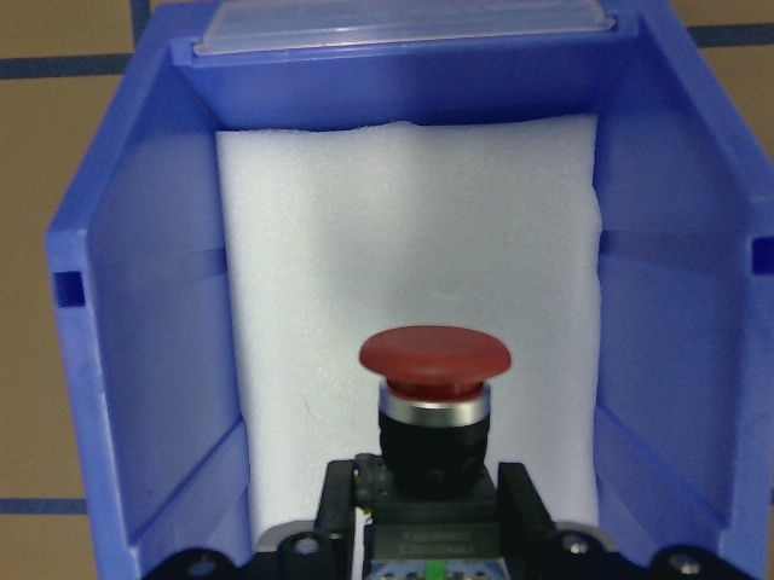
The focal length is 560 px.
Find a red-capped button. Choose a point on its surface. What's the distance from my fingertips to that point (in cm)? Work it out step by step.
Where the fingertips would meet: pixel (433, 493), depth ≈ 16.0 cm
Red-capped button: pixel (439, 363), depth ≈ 12.8 cm
Forward = object depth - fingertip depth = 12.8 - 16.0 = -3.2 cm
Right of the fingertips ≈ -0.1 cm
Down from the fingertips ≈ -4.1 cm
Total distance = sqrt(forward^2 + right^2 + down^2) = sqrt((-3.2)^2 + (-0.1)^2 + (-4.1)^2) = 5.2 cm
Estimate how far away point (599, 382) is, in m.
0.262
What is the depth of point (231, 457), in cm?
25.3
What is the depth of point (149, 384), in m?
0.188
